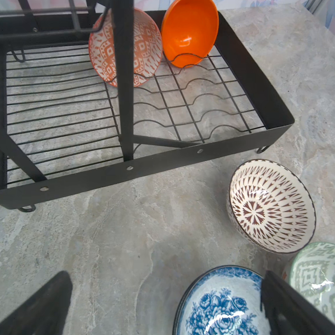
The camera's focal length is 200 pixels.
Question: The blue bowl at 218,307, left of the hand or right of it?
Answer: Right.

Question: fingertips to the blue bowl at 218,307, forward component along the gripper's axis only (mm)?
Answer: About 64 mm.

